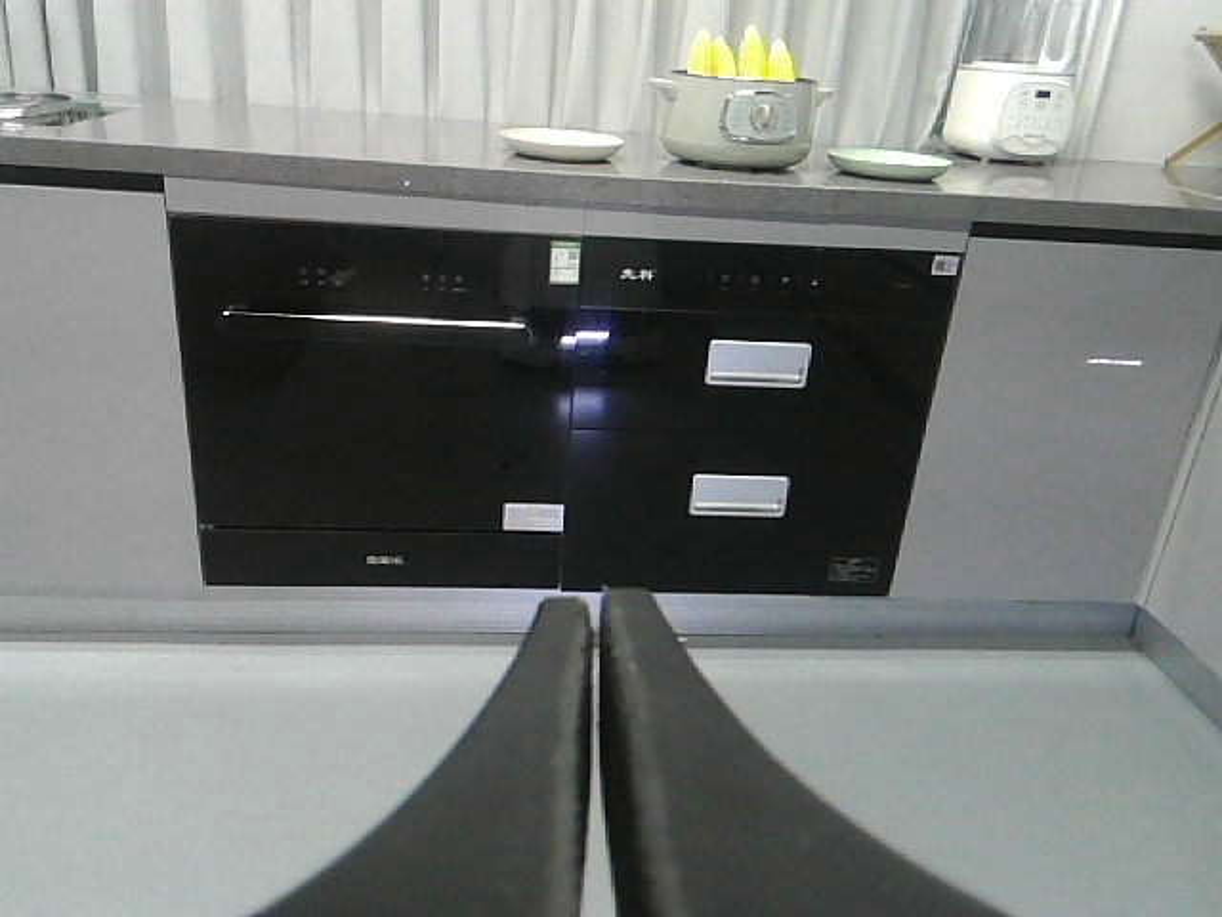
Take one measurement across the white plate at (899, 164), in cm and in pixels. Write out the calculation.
Actual size ≈ 17.9 cm
Edge pixels: (830, 159), (948, 169)
Apparent size = √((948 − 830)² + (169 − 159)²) = 118 px
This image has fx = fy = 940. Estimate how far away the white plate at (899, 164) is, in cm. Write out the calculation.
Distance from the camera = focal length × actual size / apparent size = 940 × 17.9 / 118 = 142.6 cm
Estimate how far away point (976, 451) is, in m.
1.586
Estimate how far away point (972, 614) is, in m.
1.726
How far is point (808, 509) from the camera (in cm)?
161.1
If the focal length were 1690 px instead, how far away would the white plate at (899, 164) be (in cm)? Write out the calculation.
Distance from the camera = focal length × actual size / apparent size = 1690 × 17.9 / 118 = 256.4 cm
